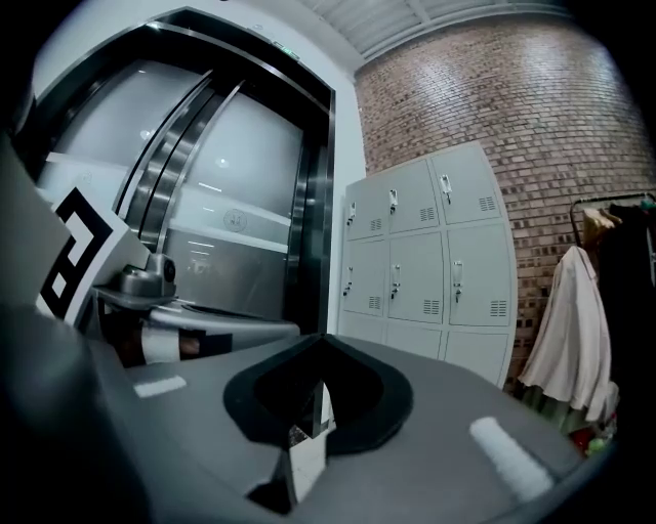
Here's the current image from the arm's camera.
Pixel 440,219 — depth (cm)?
62.8cm.
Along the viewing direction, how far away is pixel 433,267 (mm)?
627mm.
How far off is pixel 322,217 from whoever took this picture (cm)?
93.8cm.
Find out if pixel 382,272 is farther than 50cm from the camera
Yes.
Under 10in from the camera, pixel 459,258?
No.
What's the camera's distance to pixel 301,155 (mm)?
1115mm.
